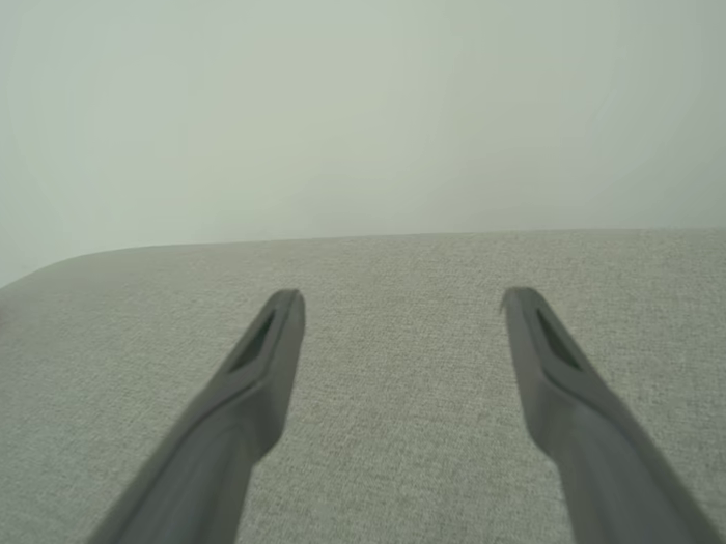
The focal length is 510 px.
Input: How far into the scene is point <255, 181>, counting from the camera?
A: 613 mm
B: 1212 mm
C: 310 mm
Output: A
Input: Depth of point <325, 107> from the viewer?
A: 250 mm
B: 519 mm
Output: B
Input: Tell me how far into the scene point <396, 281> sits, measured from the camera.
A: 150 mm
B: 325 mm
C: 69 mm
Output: B
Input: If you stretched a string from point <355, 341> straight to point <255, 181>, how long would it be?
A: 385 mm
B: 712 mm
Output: A
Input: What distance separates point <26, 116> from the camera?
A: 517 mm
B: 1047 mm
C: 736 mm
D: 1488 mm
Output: C
